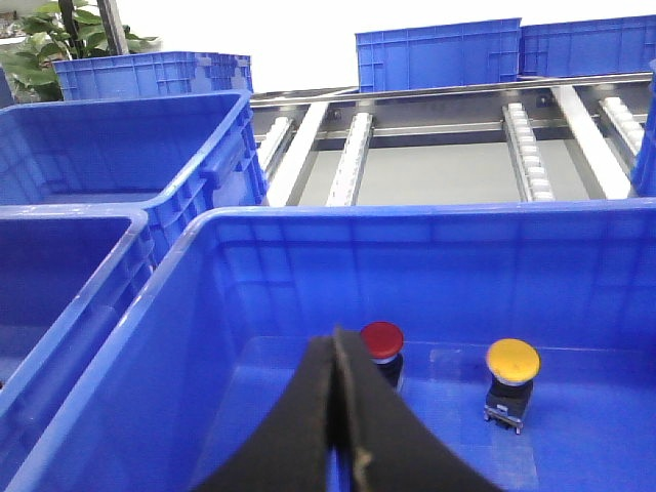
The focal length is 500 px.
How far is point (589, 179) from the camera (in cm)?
74.0
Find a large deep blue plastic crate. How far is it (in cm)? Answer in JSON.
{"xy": [605, 46], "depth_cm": 159.4}
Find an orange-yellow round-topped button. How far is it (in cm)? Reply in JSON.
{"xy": [514, 361], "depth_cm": 39.1}
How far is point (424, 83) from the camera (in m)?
1.411
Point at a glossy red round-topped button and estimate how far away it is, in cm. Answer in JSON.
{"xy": [381, 335], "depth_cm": 43.1}
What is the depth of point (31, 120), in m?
0.830
